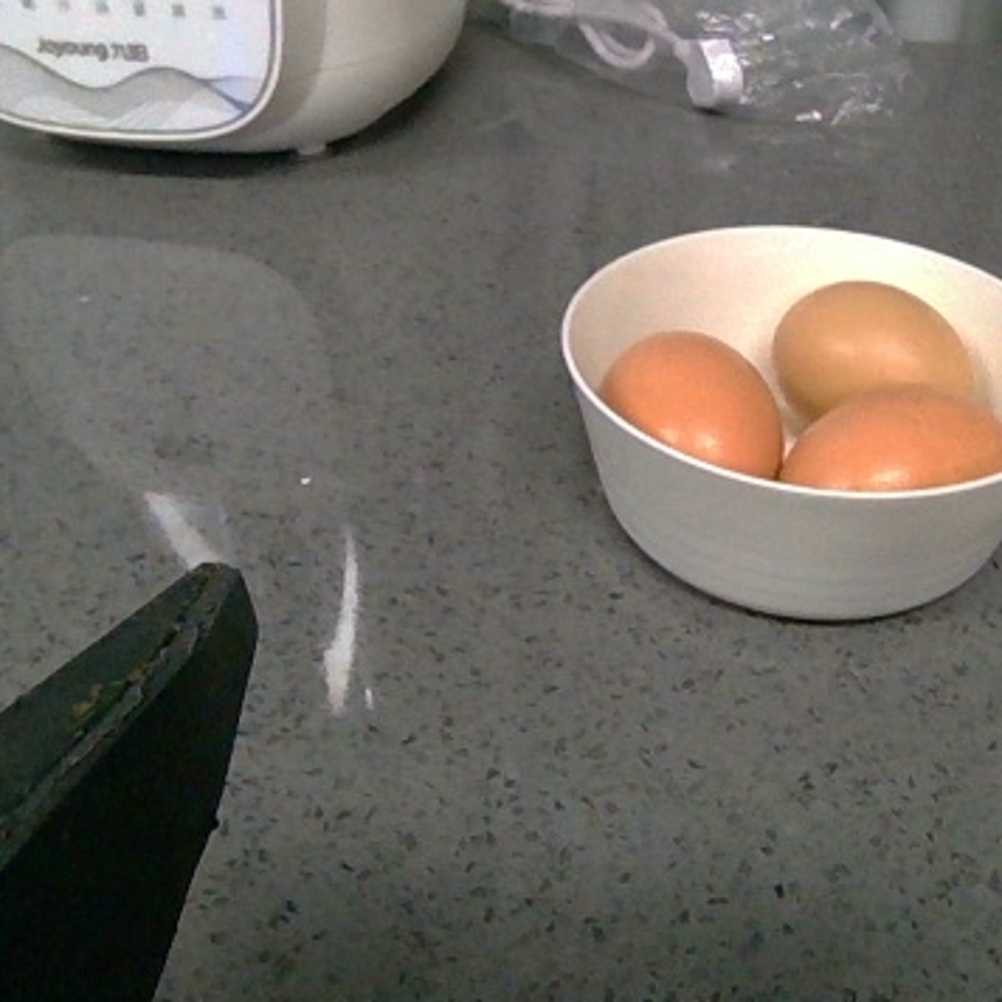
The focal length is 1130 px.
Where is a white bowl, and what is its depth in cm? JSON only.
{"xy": [778, 547], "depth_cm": 22.4}
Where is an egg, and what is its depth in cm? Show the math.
Location: (685, 389)
Opposite edges: (621, 356), (782, 436)
Size in pixels = √((782 - 621)² + (436 - 356)²) = 180 px
Actual size ≈ 4.3 cm
Distance from the camera = focal length × actual size / size in pixels = 1130 × 4.3 / 180 = 27.0 cm
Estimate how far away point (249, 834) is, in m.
0.199
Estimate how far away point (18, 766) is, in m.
0.072
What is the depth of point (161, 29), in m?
0.411
